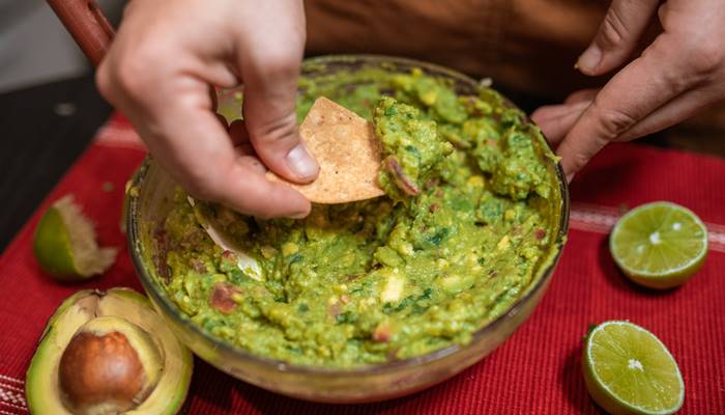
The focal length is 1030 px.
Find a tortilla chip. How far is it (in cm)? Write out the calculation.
Location: (339, 155)
Edge pixels: (325, 98), (348, 201)
Apparent size = sqrt((348 - 325)**2 + (201 - 98)**2) = 106 px
Physical size ~ 5.2 cm
Depth = focal length * physical size / apparent size = 1030 * 5.2 / 106 = 50.5 cm
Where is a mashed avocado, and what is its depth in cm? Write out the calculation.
Location: (383, 243)
Edge pixels: (194, 321), (551, 156)
Apparent size = sqrt((551 - 194)**2 + (321 - 156)**2) = 393 px
Physical size ~ 19.2 cm
Depth = focal length * physical size / apparent size = 1030 * 19.2 / 393 = 50.3 cm
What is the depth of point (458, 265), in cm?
50.1
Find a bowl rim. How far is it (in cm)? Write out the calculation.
Location: (364, 368)
Edge pixels: (146, 287), (566, 222)
Apparent size = sqrt((566 - 146)**2 + (287 - 222)**2) = 425 px
Physical size ~ 18.5 cm
Depth = focal length * physical size / apparent size = 1030 * 18.5 / 425 = 44.8 cm
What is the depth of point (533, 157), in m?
0.52
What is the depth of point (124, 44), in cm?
40.3
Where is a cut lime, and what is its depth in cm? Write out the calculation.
Location: (659, 244)
Edge pixels: (609, 246), (706, 243)
Apparent size = sqrt((706 - 609)**2 + (246 - 243)**2) = 97 px
Physical size ~ 5.2 cm
Depth = focal length * physical size / apparent size = 1030 * 5.2 / 97 = 55.2 cm
